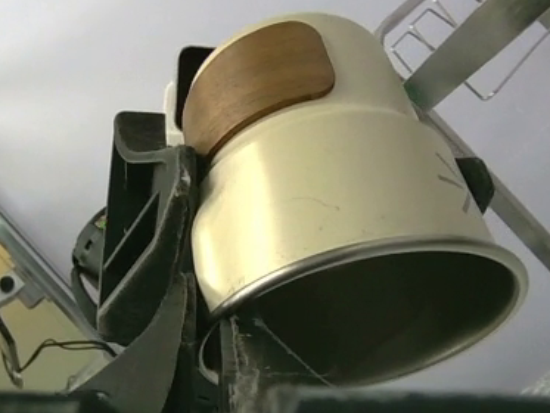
estimated depth of the point at (385, 196) (millimetres) = 117
distance from the point at (317, 21) to the point at (115, 254) (millimetres) = 98
camera distance difference the point at (53, 320) vs the point at (316, 151) (millimetres) = 752
the point at (53, 320) → the point at (513, 217) length (millimetres) = 689
closest between the point at (115, 254) and the point at (317, 21) = point at (317, 21)
measured depth of the point at (513, 217) (millimetres) = 488
d(the point at (3, 238), the point at (316, 151)) (millimetres) = 842
